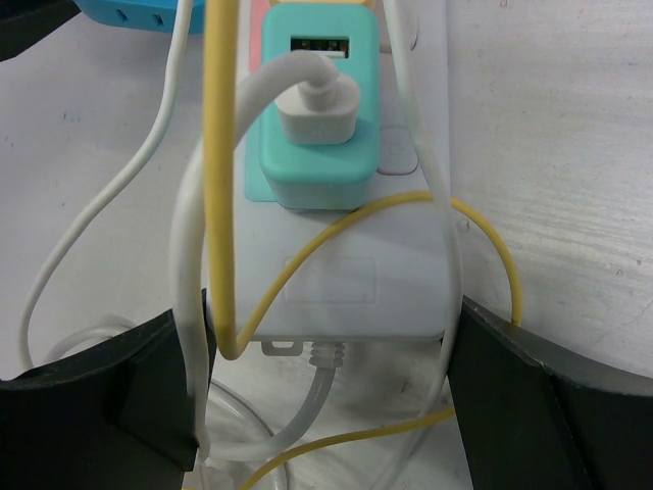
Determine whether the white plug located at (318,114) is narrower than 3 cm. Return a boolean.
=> true
